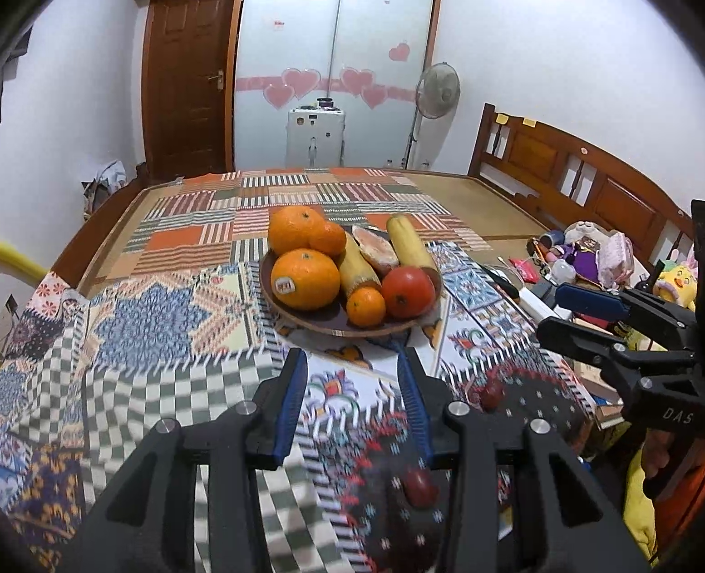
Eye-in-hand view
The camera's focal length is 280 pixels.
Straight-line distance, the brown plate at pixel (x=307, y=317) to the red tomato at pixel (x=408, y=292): 9.0 centimetres.
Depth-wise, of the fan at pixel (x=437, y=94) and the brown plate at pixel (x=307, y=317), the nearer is the brown plate.
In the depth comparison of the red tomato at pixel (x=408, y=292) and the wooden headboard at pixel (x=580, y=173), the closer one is the red tomato.
